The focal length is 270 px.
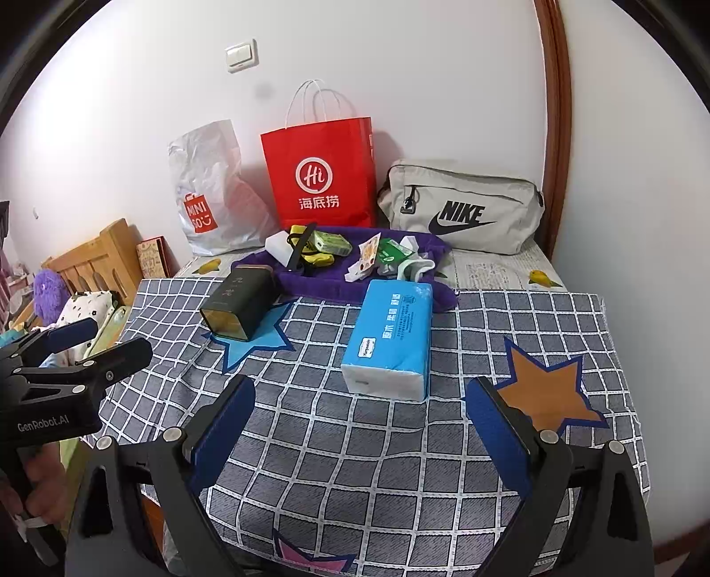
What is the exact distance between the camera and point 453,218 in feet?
1.701

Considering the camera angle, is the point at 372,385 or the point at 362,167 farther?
the point at 362,167

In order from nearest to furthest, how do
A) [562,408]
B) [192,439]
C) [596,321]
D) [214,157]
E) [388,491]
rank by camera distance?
[192,439], [388,491], [562,408], [596,321], [214,157]

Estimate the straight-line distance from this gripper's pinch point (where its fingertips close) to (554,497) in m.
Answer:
0.100

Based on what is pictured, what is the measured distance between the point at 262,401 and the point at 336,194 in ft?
1.484

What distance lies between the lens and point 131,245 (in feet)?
2.568

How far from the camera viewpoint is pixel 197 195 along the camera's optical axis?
50.4 cm

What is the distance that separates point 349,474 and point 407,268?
29.7 cm

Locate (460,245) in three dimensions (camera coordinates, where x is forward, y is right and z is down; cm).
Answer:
(54.4, 21.1, -11.9)

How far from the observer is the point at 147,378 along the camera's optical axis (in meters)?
0.328

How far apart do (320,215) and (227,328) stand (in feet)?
1.136

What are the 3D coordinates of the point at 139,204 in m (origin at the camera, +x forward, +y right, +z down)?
(0.727, -0.837, -0.366)

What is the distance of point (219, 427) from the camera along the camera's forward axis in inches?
3.00

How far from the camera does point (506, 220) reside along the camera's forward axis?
0.497m

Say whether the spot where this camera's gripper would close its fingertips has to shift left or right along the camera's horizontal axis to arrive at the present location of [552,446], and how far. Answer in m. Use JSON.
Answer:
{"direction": "right", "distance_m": 0.058}

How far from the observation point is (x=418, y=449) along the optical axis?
0.758 feet

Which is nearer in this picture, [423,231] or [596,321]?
[596,321]

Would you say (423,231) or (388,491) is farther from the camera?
(423,231)

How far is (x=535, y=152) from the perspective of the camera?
545 mm

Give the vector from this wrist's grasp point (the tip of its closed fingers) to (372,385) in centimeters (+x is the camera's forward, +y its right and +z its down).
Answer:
(16.1, 1.2, 5.5)

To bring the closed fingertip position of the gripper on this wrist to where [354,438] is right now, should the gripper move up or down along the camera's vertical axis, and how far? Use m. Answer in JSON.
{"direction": "down", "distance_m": 0.109}

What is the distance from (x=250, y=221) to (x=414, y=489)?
2.028 feet

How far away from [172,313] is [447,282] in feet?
1.780

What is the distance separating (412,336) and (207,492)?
292mm

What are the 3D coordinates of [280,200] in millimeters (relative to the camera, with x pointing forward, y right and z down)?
(604, -194, -243)

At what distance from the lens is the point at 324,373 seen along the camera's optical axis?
13.39 inches

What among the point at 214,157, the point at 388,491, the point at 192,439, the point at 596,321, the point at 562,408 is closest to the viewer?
the point at 192,439
